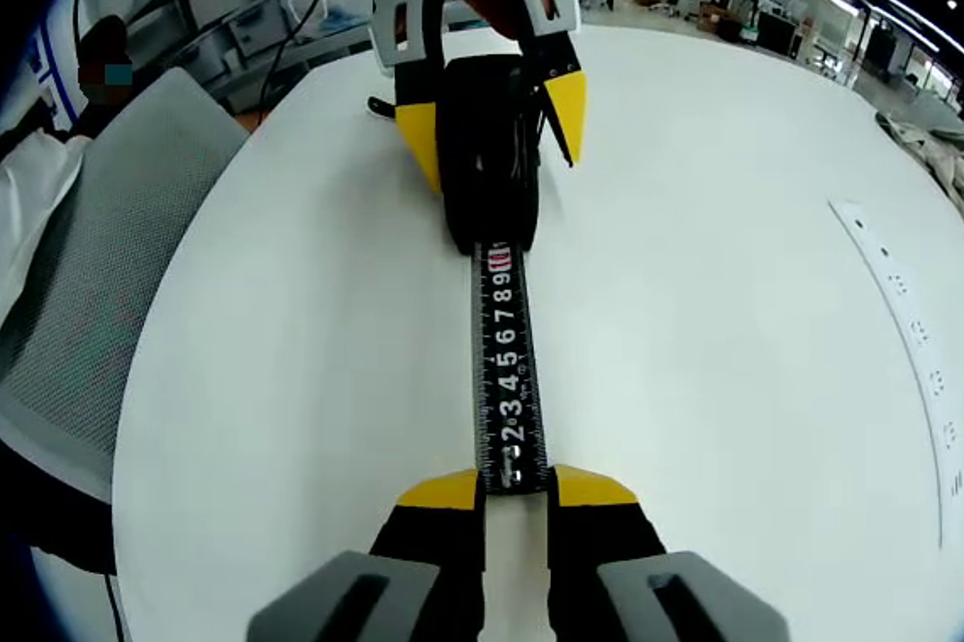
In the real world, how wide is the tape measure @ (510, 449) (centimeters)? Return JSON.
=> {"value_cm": 2.2}
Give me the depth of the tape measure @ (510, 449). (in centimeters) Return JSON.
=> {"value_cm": 11.8}
